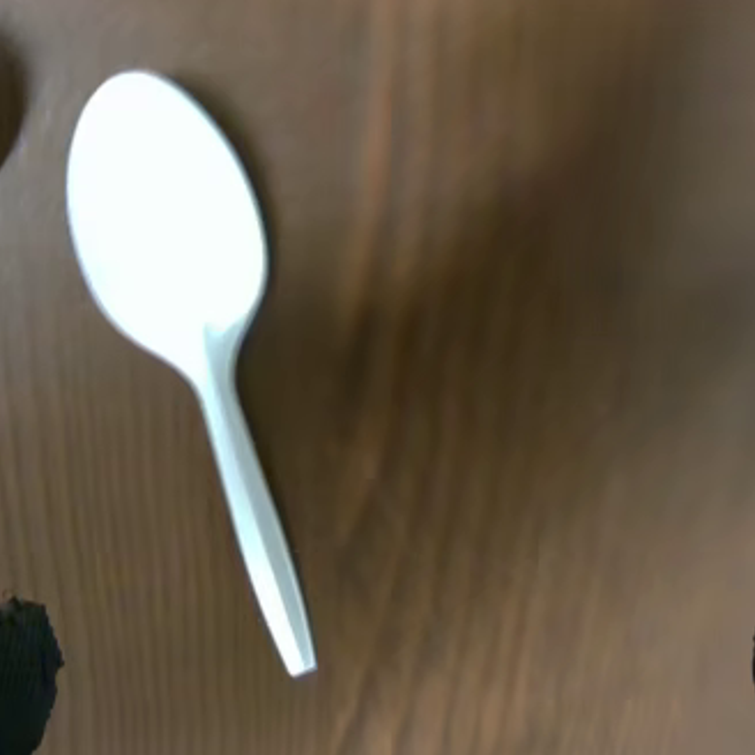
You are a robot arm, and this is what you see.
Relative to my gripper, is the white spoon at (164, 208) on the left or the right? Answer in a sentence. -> With the gripper as reference, the white spoon at (164, 208) sits to the left.
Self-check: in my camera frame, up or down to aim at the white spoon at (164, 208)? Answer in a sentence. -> As shown by the wrist cam, the gripper reaches the white spoon at (164, 208) in aim by moving up.
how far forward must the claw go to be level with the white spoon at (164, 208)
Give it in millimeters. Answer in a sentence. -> Ignoring sideways offset, the white spoon at (164, 208) is ahead of the fingertips along the approach axis by 88 mm.
